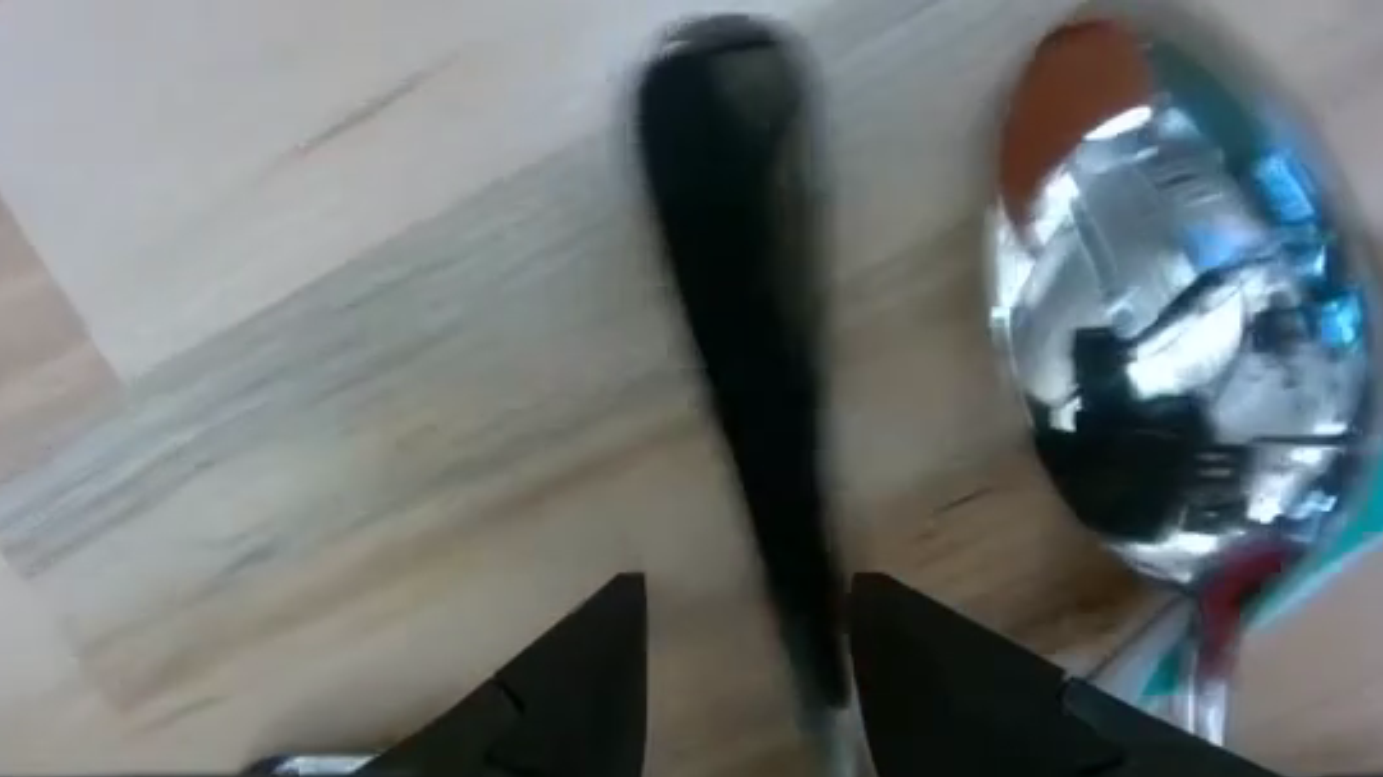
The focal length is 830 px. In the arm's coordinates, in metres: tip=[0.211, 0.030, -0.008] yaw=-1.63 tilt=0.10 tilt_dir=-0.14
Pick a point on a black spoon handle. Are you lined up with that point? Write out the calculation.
Black spoon handle: at (742, 438)
Where the gripper would land: (749, 599)
Error right in the image ≈ -0.001 m
Error up in the image ≈ 0.023 m
Image right, in the arm's axes = (cos(yaw), sin(yaw)) = (cos(-1.63), sin(-1.63)) = (-0.059, -0.998)
Image up, in the arm's axes = (-sin(yaw), cos(yaw)) = (0.998, -0.059)
Move = error right × image right + error up × image up = -0.001 × (-0.059, -0.998) + 0.023 × (0.998, -0.059) = (0.023, 0.000) m
New position = tip + move = (0.211, 0.030) + (0.023, 0.000) = (0.234, 0.030) m
Distance to move = √(0.023² + 0.000²) = 0.023 m
Lined up (within 0.02 m)? 0.023 ≥ 0.02, so no
